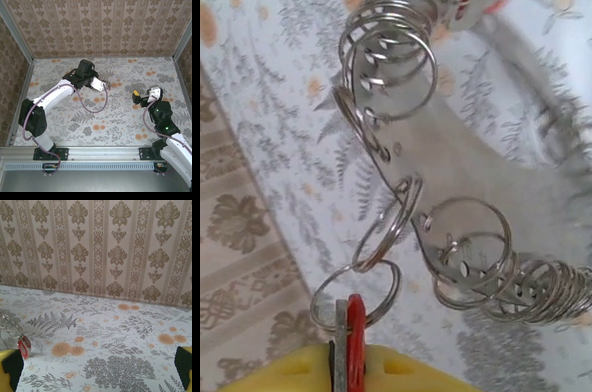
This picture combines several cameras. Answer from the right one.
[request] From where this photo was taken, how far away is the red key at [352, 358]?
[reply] The distance from the camera to the red key at [352, 358] is 7.5 cm.
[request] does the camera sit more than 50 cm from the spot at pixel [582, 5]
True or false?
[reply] false
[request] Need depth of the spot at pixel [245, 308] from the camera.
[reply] The spot at pixel [245, 308] lies at roughly 45.8 cm from the camera.
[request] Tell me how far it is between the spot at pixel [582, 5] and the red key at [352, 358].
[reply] Taking depth into account, the spot at pixel [582, 5] and the red key at [352, 358] are 20.1 cm apart.
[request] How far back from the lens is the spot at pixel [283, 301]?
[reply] From the lens, the spot at pixel [283, 301] is about 48.7 cm away.
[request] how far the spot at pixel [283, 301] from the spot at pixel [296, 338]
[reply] A straight line from the spot at pixel [283, 301] to the spot at pixel [296, 338] would be 4.3 cm long.
